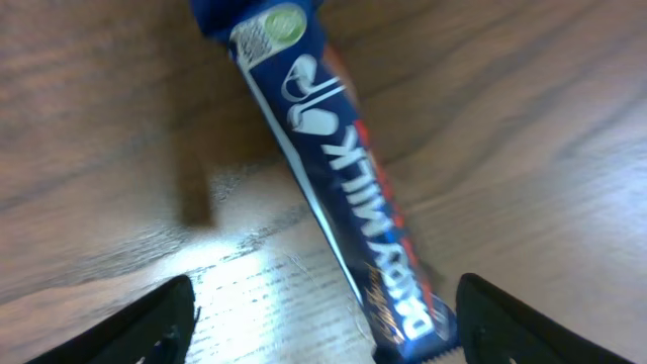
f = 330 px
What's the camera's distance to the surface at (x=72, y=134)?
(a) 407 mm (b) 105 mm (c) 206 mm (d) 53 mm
b
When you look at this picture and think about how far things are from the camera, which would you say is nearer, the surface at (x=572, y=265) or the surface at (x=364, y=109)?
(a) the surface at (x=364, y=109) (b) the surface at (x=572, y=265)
a
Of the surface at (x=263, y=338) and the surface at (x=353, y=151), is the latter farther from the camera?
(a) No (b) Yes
a
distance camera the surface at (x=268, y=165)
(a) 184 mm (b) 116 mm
b
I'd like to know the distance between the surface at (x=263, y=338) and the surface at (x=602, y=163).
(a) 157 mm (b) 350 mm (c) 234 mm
a
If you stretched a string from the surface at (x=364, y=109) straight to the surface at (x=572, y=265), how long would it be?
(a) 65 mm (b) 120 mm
b
